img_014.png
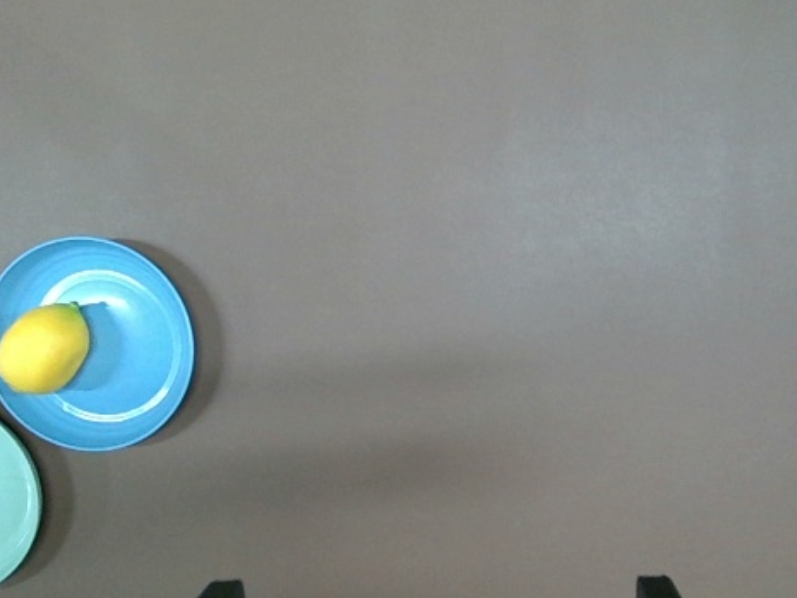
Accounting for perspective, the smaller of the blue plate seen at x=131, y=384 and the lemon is the lemon.
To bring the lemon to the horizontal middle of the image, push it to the right.
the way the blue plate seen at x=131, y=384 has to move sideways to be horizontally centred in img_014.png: right.
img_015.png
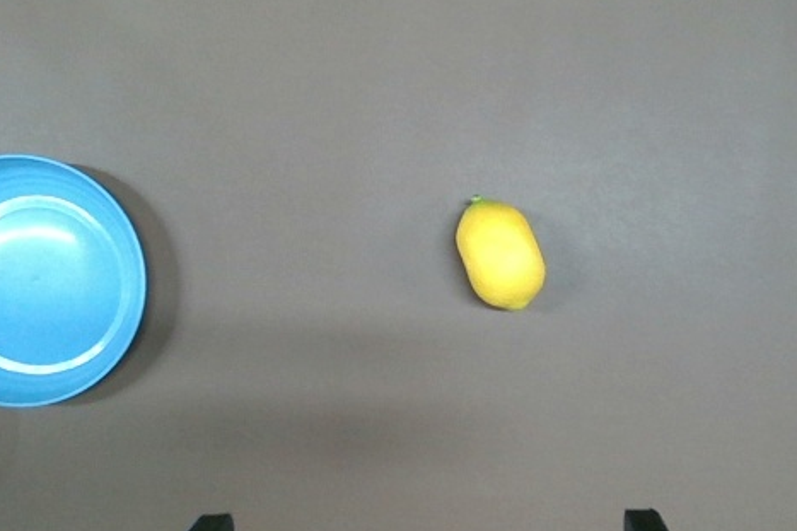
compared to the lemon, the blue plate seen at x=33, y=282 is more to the left in this shot.
